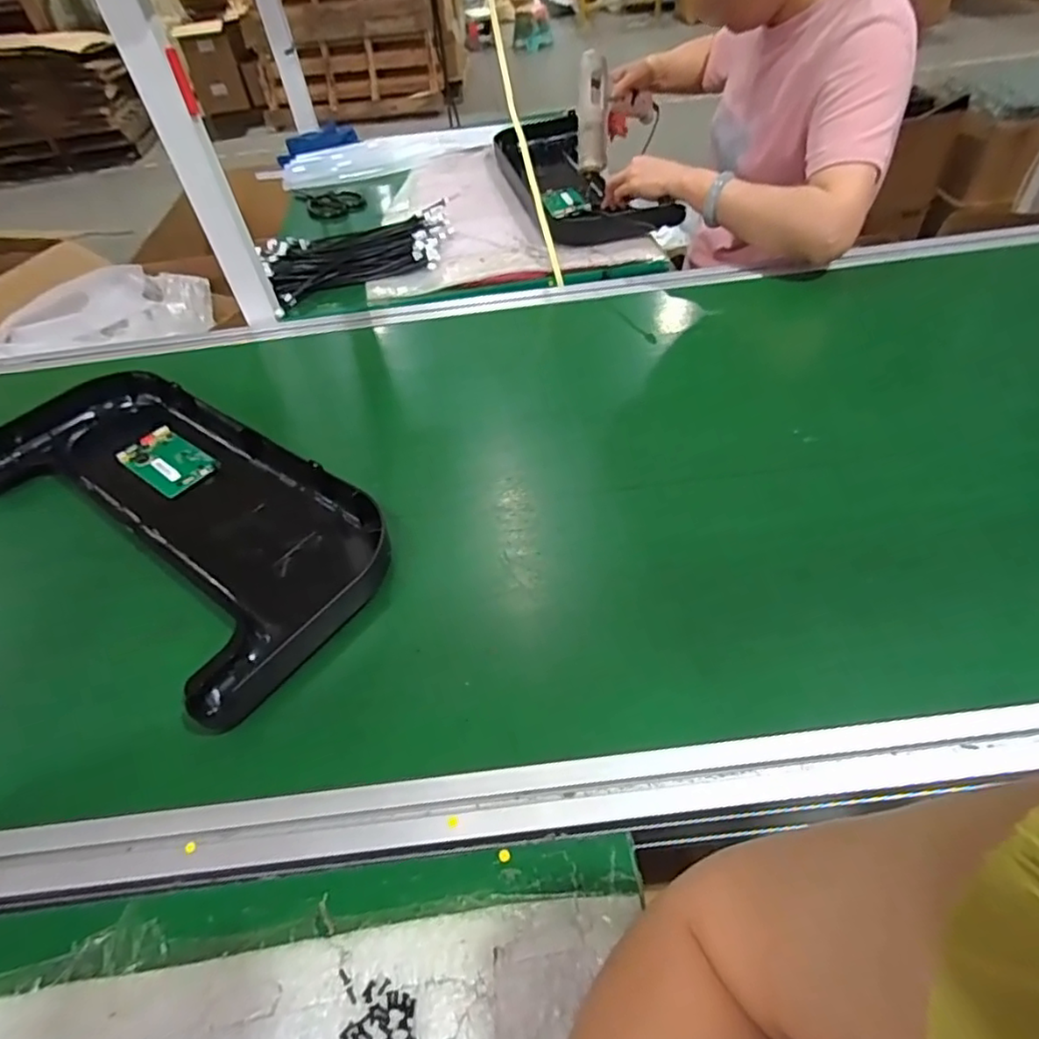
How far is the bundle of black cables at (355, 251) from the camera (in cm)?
91.1
